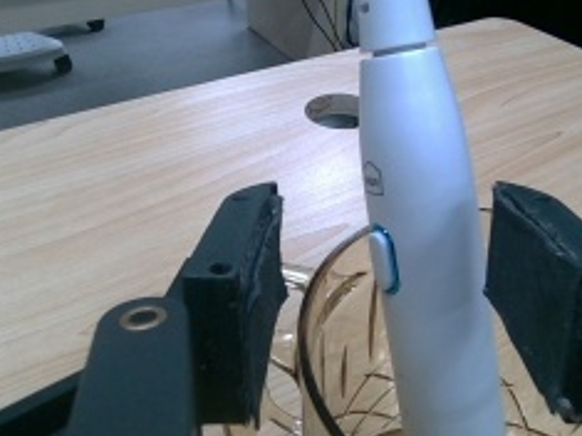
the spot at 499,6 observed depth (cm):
130.4
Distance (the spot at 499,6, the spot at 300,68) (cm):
110.7
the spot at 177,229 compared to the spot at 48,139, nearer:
spot at 177,229
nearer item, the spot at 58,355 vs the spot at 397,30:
spot at 397,30
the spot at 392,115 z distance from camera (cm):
9.8
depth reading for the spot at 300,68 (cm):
42.1
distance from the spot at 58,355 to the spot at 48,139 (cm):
17.1
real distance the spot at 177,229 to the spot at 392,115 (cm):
19.8
